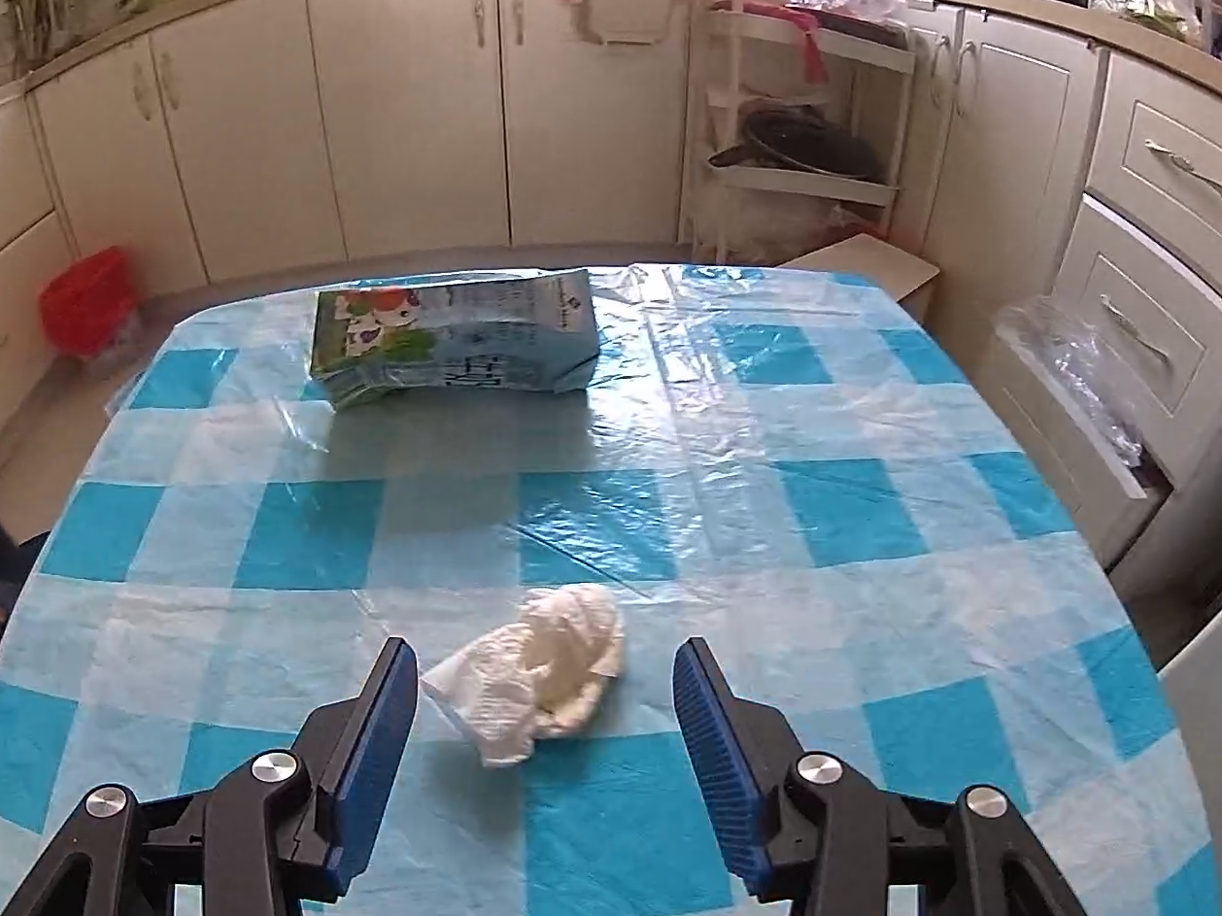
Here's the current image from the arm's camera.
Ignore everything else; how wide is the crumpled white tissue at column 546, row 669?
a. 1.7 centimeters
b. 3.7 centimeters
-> b.
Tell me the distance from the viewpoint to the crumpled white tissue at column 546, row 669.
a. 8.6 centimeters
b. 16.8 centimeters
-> b.
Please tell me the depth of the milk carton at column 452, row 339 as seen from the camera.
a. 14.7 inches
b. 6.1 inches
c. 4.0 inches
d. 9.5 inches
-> d.
